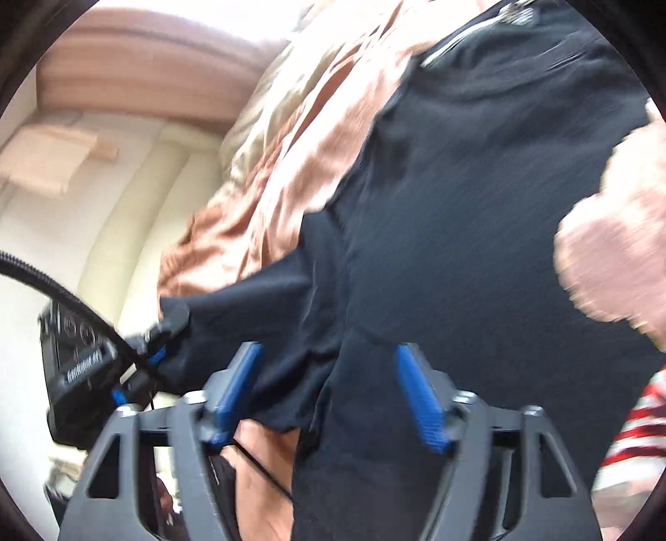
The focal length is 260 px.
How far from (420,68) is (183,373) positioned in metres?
0.285

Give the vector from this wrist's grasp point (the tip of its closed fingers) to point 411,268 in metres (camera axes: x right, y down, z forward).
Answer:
(0.041, -0.043, 0.004)

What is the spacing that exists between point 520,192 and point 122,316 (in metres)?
1.151

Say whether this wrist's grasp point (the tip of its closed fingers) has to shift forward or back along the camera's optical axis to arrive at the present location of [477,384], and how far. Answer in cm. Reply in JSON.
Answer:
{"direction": "back", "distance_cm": 4.4}

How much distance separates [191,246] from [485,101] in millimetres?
708

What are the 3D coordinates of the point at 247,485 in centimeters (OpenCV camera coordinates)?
(-10.5, 25.5, 23.6)

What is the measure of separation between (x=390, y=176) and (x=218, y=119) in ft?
4.428

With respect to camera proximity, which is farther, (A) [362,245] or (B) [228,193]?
(B) [228,193]

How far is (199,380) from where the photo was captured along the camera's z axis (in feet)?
0.562

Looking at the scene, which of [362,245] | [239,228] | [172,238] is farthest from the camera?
[172,238]

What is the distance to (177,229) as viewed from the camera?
0.989 meters

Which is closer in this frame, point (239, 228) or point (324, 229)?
point (324, 229)

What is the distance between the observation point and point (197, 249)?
1.978ft

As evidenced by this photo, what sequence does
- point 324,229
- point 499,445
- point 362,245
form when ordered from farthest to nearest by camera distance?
point 324,229
point 362,245
point 499,445

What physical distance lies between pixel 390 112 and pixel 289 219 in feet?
0.588

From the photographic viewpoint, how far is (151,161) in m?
1.044

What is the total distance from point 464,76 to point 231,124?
1356mm

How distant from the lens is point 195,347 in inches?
6.90

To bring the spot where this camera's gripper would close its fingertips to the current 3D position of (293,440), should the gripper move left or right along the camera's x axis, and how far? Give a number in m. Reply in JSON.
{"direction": "left", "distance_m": 0.034}

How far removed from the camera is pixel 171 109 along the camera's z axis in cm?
96.6

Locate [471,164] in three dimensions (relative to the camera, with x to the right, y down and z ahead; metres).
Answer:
(0.069, -0.058, 0.106)

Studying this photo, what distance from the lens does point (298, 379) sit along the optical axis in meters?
0.185

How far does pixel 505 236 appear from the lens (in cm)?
8.8

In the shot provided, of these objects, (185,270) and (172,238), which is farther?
(172,238)

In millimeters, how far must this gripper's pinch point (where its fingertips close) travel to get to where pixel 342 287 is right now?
70

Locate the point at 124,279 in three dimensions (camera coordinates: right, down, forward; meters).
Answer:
(-0.858, -0.006, 0.823)

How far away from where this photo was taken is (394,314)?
0.137 metres
